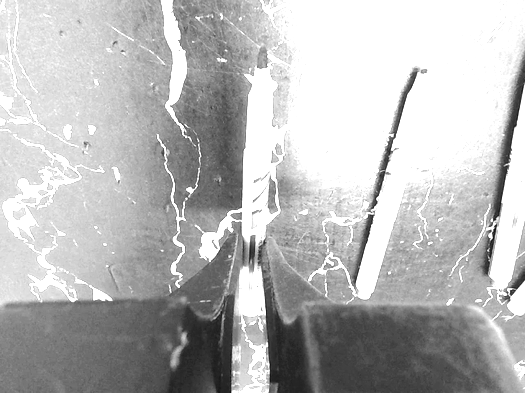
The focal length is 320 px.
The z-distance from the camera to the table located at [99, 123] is 15 cm.
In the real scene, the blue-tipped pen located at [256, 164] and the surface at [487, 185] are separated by 13 cm, point to point.
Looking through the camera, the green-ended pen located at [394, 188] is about 15 cm away.
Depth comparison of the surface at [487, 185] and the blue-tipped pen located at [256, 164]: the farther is the surface at [487, 185].
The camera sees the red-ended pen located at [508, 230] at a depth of 16 cm.
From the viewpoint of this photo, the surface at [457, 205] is 17 cm away.
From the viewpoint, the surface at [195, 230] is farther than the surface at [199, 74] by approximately 4 cm.
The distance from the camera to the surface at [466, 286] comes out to 20 cm.
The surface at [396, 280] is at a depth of 20 cm.
